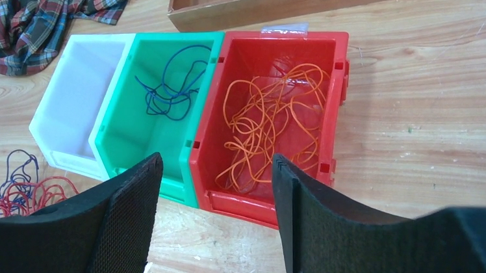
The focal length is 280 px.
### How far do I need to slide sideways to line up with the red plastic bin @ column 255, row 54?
1.3 in to the right

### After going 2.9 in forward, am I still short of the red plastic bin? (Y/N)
Y

